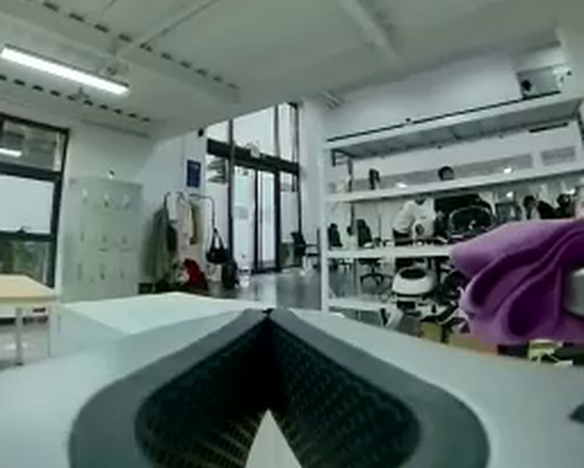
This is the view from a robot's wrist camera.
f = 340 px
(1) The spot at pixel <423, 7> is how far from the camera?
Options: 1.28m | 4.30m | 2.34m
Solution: 2.34m
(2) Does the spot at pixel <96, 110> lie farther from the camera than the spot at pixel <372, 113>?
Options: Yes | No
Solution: No
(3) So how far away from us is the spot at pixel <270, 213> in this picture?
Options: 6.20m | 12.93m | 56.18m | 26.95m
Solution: 6.20m
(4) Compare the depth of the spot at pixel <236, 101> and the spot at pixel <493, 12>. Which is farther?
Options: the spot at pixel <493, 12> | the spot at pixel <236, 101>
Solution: the spot at pixel <236, 101>
